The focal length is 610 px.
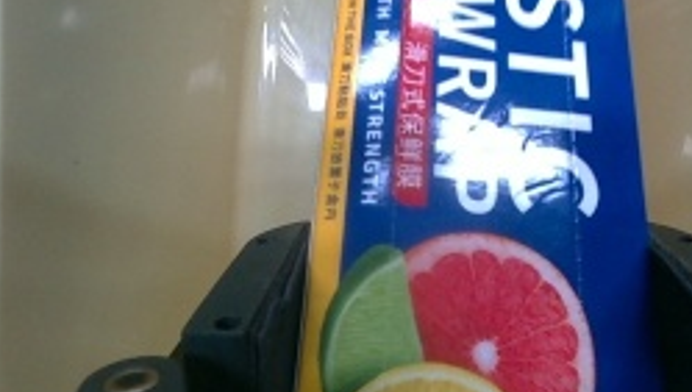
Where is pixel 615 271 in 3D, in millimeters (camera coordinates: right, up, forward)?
(40, -11, 86)

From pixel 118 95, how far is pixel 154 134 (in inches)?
0.95

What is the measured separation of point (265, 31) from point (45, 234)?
15.4 centimetres

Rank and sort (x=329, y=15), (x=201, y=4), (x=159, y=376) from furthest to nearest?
1. (x=329, y=15)
2. (x=201, y=4)
3. (x=159, y=376)

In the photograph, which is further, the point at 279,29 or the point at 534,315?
the point at 279,29

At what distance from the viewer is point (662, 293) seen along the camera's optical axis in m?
0.08

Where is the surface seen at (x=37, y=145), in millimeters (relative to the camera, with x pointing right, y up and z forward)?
(-59, 9, 123)

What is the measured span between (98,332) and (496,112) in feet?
0.37

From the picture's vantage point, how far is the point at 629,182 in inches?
3.58

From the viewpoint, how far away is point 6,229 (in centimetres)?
11.6

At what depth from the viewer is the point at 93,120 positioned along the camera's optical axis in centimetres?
14.4

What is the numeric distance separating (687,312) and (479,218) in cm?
3.2

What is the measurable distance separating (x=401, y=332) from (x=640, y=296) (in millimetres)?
36

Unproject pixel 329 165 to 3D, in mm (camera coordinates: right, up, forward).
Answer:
(-2, 5, 95)

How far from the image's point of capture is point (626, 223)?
0.291 feet

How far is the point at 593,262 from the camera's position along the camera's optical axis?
0.283 ft

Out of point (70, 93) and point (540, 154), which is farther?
point (70, 93)

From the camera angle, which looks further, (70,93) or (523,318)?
(70,93)

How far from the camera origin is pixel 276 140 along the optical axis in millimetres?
264

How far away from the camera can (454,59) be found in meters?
0.10

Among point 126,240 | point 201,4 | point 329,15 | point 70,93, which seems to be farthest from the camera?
point 329,15

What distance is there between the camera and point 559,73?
0.329 ft

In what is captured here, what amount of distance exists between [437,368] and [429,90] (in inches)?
1.74
